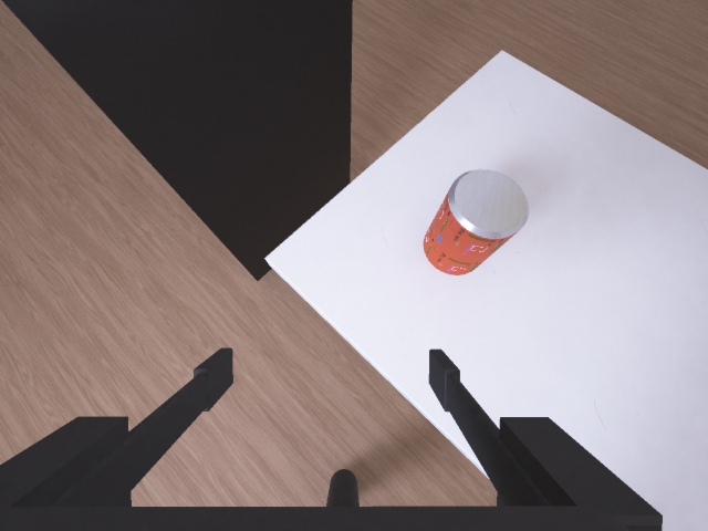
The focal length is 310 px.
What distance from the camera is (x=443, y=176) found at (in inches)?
16.49

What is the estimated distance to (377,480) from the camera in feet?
3.293

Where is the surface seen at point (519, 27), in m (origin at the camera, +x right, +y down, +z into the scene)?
(0.984, -1.418, 1.820)

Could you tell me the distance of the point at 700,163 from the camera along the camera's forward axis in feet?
4.889

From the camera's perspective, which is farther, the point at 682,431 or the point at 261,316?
the point at 261,316

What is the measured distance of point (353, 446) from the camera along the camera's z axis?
3.402 feet

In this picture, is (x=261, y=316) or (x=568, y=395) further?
(x=261, y=316)

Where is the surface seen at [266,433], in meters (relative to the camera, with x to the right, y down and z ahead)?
(-0.301, 0.573, 1.046)

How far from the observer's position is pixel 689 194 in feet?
1.367

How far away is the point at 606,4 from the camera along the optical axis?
1911 mm

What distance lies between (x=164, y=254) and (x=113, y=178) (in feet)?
1.589

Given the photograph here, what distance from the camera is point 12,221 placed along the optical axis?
1.306 m

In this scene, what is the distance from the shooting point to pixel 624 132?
17.84 inches

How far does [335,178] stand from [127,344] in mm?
991

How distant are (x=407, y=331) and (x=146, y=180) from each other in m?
1.521

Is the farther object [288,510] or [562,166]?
[562,166]

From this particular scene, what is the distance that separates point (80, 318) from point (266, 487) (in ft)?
3.076
